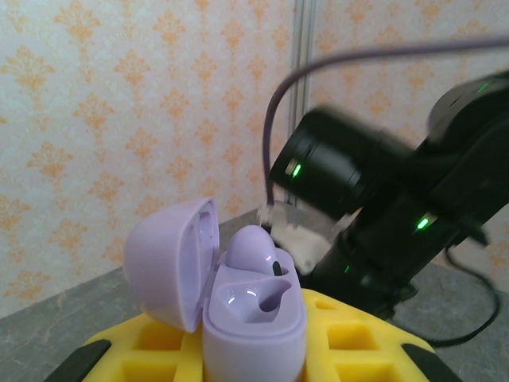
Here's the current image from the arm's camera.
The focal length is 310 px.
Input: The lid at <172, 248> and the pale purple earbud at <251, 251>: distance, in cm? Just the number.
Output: 3
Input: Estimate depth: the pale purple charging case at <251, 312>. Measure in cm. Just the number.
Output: 7
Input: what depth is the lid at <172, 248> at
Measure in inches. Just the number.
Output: 2
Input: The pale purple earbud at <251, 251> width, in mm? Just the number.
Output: 12
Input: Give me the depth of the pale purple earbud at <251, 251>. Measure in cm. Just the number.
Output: 8
